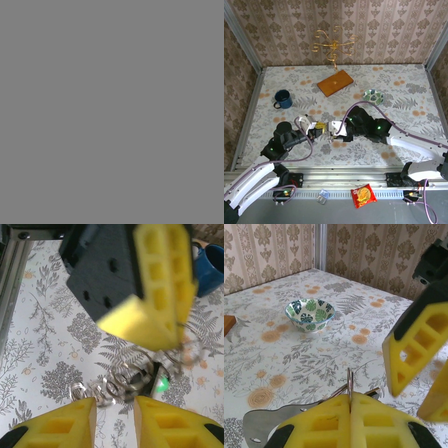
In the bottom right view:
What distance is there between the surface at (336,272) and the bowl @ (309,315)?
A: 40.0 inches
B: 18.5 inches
B: 18.5 inches
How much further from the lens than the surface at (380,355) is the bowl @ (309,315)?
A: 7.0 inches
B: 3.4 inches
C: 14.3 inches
B: 3.4 inches
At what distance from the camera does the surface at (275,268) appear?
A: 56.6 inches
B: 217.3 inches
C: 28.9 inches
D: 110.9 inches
C: 28.9 inches
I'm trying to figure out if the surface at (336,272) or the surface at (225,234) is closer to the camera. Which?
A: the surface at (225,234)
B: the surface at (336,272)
A: the surface at (225,234)
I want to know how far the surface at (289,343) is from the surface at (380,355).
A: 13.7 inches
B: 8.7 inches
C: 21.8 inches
B: 8.7 inches
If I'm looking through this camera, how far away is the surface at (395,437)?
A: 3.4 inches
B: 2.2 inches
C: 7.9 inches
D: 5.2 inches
B: 2.2 inches
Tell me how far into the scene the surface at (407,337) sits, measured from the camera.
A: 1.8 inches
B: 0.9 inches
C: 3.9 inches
C: 3.9 inches
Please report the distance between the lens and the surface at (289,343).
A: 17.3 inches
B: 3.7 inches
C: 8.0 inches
A: 17.3 inches
